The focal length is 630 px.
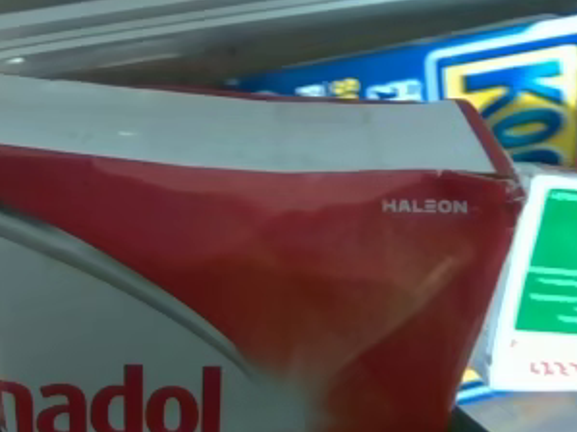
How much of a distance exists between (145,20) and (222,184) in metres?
0.122

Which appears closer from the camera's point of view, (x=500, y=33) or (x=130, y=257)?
(x=130, y=257)

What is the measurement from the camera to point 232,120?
75mm

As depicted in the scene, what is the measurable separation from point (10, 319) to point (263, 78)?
0.321 ft

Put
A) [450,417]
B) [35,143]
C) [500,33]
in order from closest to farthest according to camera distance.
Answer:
[35,143], [450,417], [500,33]

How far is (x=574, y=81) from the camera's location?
0.540ft

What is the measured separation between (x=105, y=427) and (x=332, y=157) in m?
0.039

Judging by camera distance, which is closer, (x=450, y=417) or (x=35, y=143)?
(x=35, y=143)

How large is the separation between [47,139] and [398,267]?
1.54 inches

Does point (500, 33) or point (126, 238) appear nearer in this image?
point (126, 238)

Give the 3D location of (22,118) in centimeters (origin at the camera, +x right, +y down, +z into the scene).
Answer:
(-3.0, -1.1, 6.7)

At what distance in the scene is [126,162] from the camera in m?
0.061

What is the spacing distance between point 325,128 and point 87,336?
0.037 metres

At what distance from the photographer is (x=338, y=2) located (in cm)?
18.0

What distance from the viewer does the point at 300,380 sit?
0.070 metres

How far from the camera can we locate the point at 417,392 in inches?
2.91

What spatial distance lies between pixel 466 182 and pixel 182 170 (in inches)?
1.16

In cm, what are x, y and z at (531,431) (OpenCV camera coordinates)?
(7.8, 7.0, 21.8)

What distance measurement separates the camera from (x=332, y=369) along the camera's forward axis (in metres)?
0.070

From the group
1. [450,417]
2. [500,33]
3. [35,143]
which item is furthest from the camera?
[500,33]

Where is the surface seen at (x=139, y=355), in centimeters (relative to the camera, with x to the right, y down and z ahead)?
(-1.6, 1.5, 6.6)

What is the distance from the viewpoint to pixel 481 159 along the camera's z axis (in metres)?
0.073

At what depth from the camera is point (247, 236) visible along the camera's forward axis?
0.064 metres
